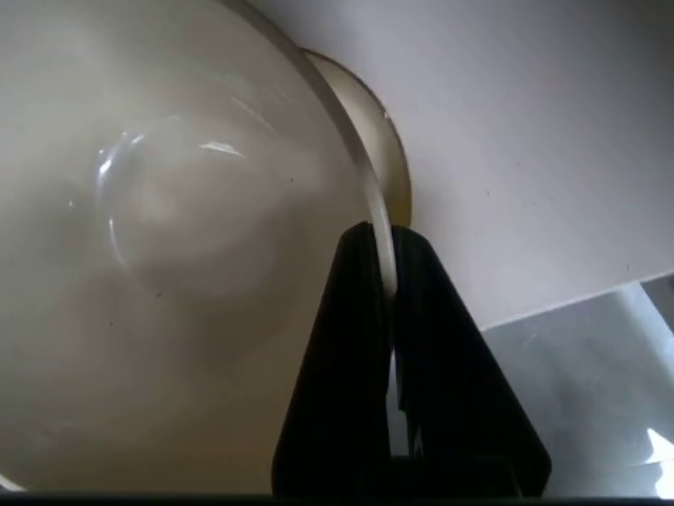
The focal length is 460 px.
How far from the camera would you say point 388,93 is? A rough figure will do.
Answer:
Roughly 18 cm from the viewpoint.
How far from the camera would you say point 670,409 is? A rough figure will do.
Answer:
Roughly 50 cm from the viewpoint.
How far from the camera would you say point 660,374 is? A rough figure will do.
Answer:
Roughly 50 cm from the viewpoint.
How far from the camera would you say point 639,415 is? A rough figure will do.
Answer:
Roughly 51 cm from the viewpoint.
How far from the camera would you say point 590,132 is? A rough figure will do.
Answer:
Roughly 16 cm from the viewpoint.
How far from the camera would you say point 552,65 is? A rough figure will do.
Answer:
Roughly 16 cm from the viewpoint.
